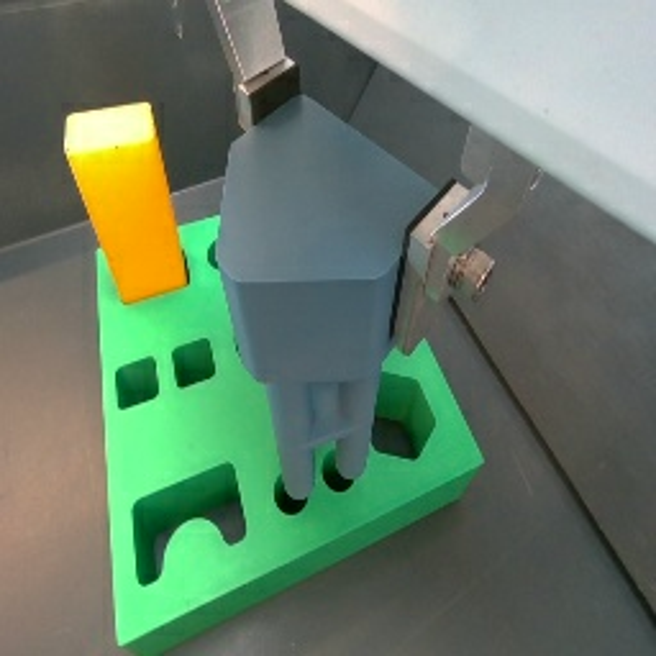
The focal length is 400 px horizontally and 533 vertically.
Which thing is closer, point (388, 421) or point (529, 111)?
point (529, 111)

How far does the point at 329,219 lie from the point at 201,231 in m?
0.256

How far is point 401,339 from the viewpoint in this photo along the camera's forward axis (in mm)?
134

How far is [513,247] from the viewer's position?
0.354 meters

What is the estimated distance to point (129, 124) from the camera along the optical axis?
0.241m

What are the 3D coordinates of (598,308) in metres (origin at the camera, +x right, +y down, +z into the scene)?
(0.216, -0.011, 0.308)

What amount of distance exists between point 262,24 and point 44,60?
12.62 inches

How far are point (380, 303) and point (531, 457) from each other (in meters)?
0.273

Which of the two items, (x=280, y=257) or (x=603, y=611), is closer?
(x=280, y=257)

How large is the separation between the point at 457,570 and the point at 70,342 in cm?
34.2

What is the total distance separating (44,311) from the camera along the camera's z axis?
35.9cm

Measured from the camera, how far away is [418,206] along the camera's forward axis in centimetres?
11.8

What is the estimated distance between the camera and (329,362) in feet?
0.435

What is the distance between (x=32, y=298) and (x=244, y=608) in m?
0.289

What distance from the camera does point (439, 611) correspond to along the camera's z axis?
0.266 meters

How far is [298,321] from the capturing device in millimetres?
118

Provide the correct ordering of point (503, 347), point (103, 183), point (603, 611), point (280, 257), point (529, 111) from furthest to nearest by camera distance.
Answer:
point (503, 347) → point (603, 611) → point (103, 183) → point (280, 257) → point (529, 111)

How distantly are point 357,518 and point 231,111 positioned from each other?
13.51 inches

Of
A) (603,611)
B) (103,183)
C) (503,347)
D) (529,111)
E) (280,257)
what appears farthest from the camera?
(503,347)

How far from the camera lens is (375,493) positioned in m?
0.249

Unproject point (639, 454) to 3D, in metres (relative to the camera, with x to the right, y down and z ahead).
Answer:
(0.226, 0.068, 0.281)

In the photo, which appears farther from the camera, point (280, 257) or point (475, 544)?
point (475, 544)

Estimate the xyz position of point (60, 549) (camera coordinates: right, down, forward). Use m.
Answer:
(-0.177, 0.113, 0.269)
